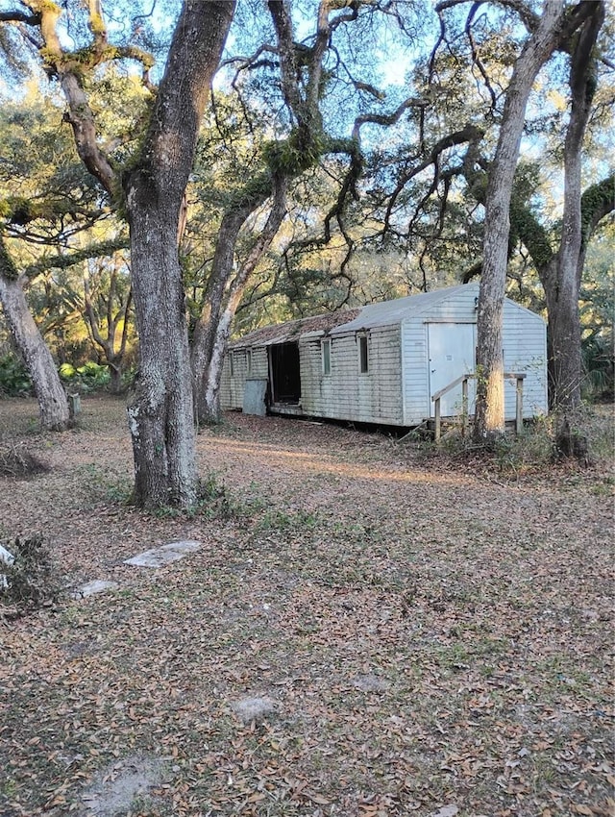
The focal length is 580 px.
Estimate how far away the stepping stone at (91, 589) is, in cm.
427.3
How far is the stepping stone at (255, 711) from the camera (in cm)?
271.9
